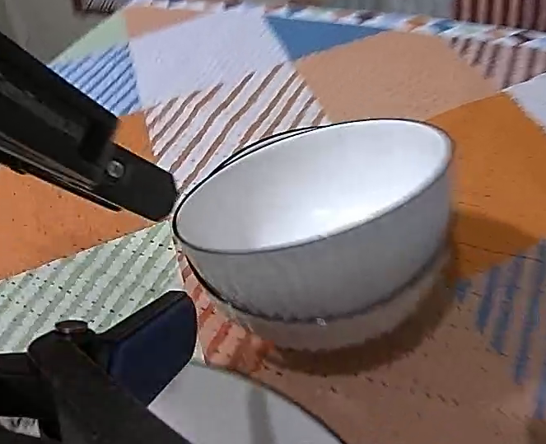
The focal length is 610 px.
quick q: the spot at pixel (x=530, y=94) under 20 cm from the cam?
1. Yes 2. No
2. No

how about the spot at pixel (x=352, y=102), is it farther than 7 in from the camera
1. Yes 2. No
1. Yes

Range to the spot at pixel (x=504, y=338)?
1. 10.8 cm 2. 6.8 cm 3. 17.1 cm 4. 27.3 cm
4. 27.3 cm

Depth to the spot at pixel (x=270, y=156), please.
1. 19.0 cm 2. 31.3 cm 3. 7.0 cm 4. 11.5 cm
2. 31.3 cm

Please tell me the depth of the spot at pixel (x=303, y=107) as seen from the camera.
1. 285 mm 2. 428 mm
2. 428 mm

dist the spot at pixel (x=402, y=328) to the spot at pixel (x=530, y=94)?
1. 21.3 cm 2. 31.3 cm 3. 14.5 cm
1. 21.3 cm

